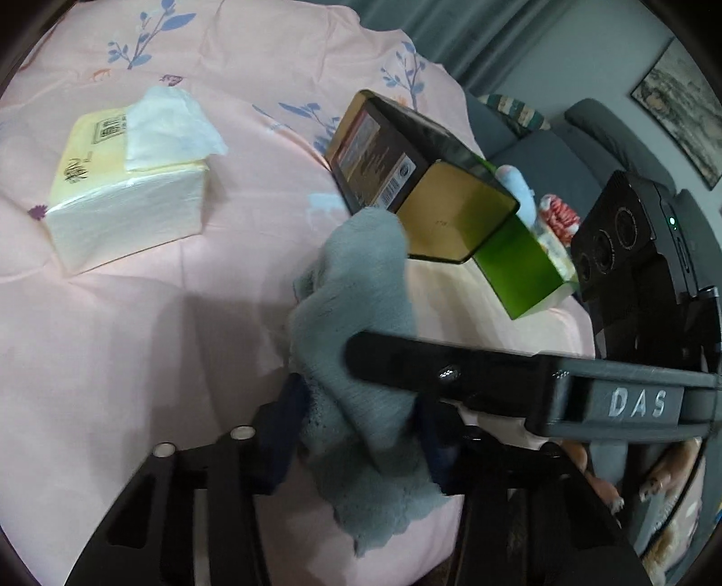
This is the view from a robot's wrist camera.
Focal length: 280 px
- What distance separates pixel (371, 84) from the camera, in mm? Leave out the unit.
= 461
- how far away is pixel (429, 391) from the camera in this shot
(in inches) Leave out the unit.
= 3.1
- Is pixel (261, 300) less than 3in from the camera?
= No.
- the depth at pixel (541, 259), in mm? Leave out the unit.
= 224
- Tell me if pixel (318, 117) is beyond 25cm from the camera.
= Yes.
